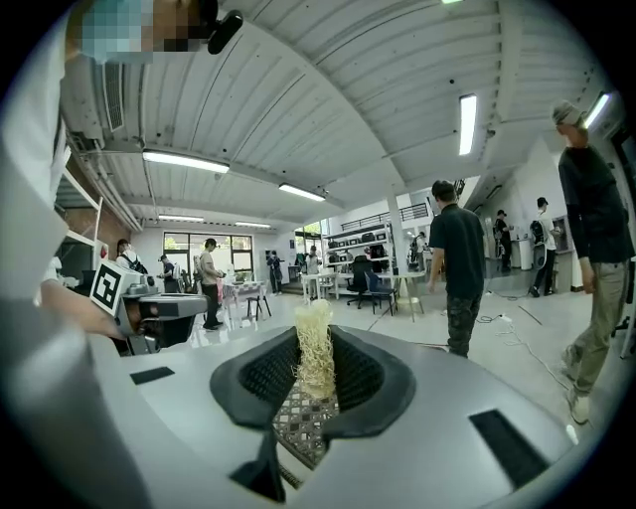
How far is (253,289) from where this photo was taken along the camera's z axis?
2724mm

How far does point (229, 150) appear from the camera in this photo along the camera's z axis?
74.32 inches

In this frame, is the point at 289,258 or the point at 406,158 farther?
the point at 289,258

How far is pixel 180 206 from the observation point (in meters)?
2.95

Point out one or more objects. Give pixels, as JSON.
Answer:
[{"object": "scrubber", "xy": [316, 351]}]

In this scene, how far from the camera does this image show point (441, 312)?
1.97 metres

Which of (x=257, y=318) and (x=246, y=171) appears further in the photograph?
(x=257, y=318)

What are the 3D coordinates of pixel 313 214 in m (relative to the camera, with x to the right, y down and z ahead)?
(-0.076, -1.377, 5.319)

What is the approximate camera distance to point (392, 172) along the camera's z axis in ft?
9.29

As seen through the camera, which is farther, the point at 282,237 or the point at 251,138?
the point at 282,237

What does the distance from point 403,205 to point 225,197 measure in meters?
8.58

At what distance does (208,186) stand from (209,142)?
52.29 inches

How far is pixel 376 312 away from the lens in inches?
101.84

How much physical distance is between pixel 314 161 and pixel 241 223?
3256mm

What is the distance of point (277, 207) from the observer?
4386 mm

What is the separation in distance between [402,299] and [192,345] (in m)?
3.48

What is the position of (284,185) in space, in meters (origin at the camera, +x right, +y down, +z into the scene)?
(-0.566, -1.228, 2.594)

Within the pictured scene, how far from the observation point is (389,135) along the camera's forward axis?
6.066ft
